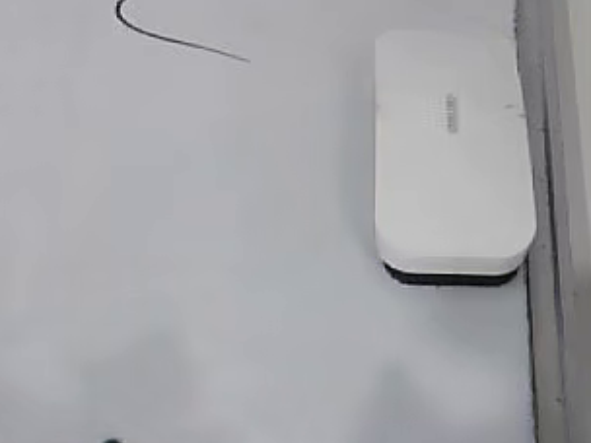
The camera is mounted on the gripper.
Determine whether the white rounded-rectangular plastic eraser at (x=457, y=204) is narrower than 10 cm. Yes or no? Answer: Yes
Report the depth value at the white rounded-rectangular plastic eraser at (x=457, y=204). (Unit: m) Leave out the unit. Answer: 0.363
